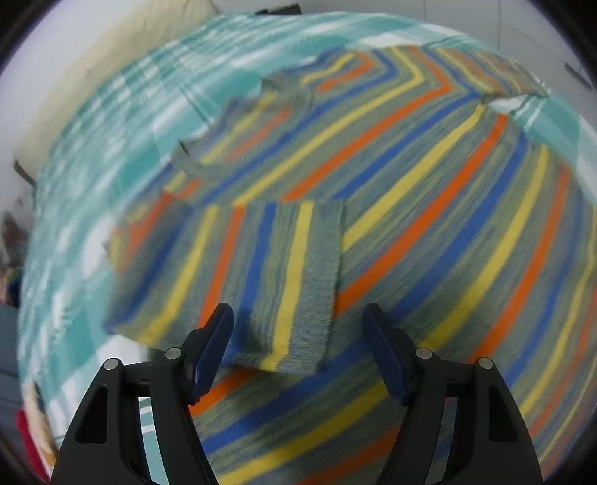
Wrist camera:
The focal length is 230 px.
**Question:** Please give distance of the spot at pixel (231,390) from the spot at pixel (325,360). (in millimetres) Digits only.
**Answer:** 59

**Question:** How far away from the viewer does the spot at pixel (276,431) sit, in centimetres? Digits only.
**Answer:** 9.5

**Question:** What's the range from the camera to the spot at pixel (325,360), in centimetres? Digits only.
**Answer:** 10.7

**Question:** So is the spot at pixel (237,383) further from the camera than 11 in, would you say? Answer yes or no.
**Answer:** No.

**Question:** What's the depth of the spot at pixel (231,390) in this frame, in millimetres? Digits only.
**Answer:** 112

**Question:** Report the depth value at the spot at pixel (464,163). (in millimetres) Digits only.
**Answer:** 124

